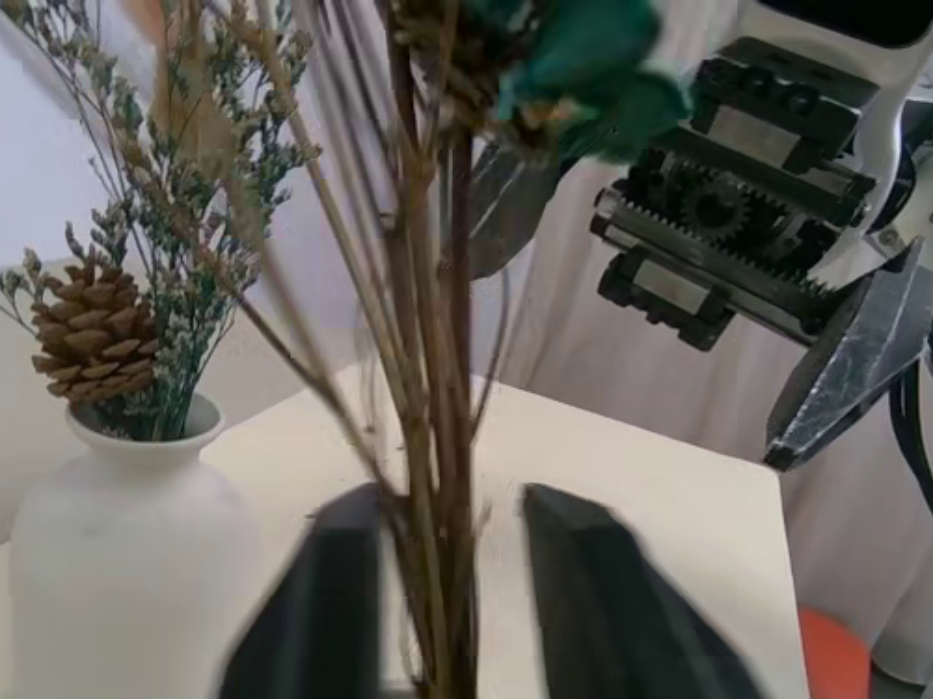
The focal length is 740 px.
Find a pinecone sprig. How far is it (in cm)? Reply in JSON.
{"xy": [95, 334], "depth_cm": 20.2}
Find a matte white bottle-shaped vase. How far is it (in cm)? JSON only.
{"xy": [133, 541], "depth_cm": 21.3}
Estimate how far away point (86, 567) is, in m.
0.21
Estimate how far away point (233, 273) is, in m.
0.21
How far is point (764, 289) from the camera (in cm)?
17.4
